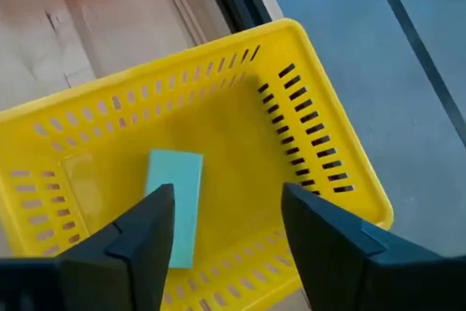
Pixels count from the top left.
Image question: is the yellow basket at (233, 101) up or down from the teal block at (175, 166)?
up
In the frame, are the jaws right or left of the teal block at (175, 166)?
right
